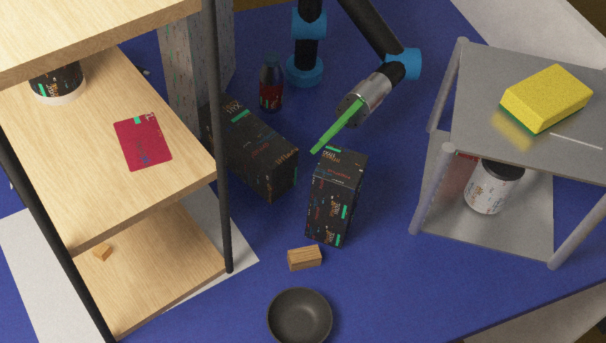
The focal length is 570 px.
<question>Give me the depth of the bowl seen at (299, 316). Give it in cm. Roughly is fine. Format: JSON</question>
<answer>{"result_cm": 89}</answer>
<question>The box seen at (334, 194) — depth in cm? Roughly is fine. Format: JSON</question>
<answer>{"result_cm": 85}</answer>
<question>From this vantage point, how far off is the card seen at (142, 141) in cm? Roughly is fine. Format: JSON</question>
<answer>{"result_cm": 72}</answer>
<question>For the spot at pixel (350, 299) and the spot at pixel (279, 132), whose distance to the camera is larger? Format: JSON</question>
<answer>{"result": "spot at pixel (279, 132)"}</answer>
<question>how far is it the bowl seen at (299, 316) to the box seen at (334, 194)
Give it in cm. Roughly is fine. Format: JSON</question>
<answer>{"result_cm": 20}</answer>
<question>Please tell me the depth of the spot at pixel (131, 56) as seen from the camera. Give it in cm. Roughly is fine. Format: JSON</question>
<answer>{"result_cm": 121}</answer>
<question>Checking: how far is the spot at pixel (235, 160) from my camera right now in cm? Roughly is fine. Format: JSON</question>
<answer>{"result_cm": 101}</answer>
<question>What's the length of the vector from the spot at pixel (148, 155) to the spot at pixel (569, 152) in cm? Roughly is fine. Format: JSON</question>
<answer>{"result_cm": 59}</answer>
